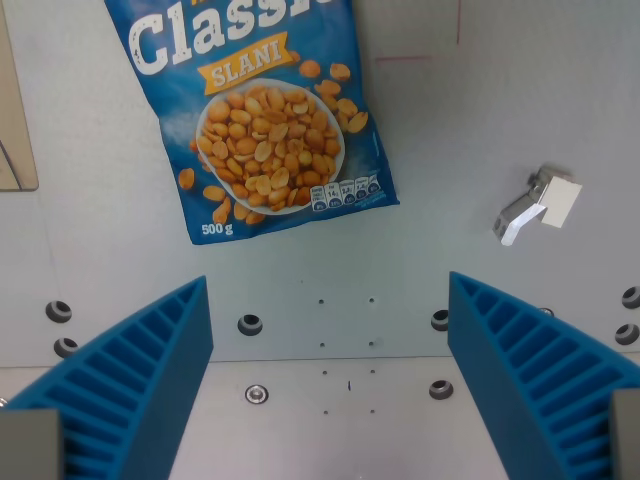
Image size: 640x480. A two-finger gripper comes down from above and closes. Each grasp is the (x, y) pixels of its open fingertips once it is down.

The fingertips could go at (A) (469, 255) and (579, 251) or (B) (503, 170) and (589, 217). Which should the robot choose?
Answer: B

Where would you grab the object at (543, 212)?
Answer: [[506, 187], [563, 229]]

